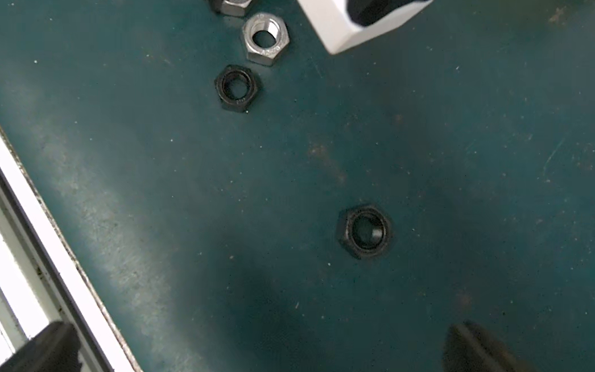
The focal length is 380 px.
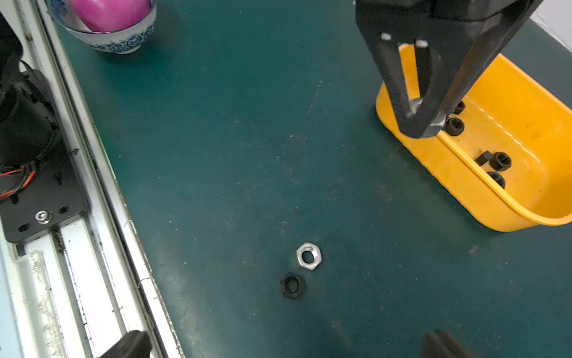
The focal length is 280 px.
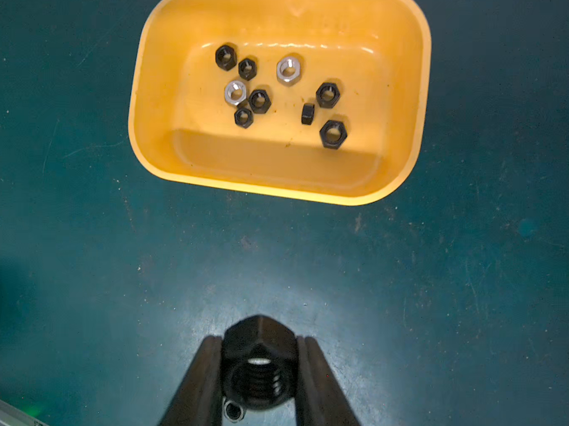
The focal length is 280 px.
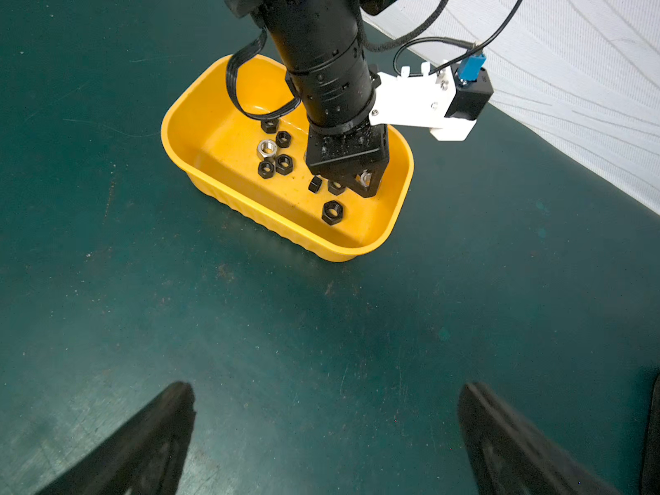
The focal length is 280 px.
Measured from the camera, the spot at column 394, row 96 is 22.9 cm away.
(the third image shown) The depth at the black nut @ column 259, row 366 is 9.0 cm.
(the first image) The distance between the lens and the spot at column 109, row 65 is 19.2 cm.
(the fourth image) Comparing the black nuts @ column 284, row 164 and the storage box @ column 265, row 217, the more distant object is the black nuts.
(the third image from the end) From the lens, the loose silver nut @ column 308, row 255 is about 29.8 cm away.
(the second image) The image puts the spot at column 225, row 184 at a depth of 32.2 cm.
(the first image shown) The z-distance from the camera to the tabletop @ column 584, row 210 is 24.4 cm.
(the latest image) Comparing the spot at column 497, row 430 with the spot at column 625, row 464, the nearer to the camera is the spot at column 497, row 430.
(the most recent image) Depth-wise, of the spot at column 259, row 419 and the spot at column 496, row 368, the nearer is the spot at column 259, row 419.
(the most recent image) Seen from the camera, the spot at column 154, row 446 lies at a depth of 7.4 cm.
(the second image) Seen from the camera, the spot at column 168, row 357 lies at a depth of 24.2 cm.
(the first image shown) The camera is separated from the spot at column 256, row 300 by 19.9 cm.
